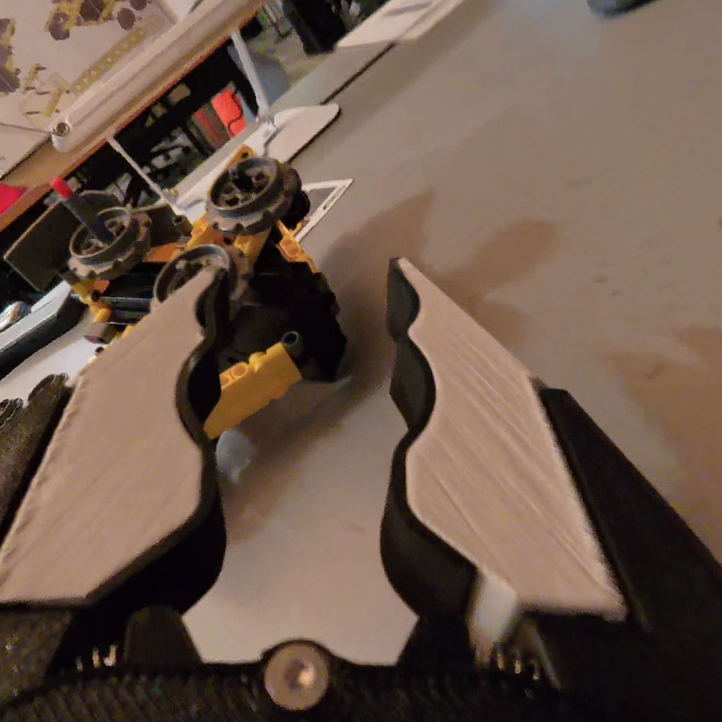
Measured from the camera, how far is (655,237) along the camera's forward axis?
0.213 meters

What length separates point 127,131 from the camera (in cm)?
160.8

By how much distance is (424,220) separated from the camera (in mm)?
306

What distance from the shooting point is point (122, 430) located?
0.269 ft

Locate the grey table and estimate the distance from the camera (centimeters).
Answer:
(643,243), 21.4 centimeters

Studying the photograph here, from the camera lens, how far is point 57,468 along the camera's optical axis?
75 millimetres

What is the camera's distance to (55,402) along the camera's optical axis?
0.283ft

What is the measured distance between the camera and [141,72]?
0.397 m

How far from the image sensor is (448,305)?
4.67 inches

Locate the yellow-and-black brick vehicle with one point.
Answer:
[234, 286]

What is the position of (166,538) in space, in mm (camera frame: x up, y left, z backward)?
(-22, 25, -68)

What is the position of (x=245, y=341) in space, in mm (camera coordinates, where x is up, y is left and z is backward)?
(9, 50, -228)
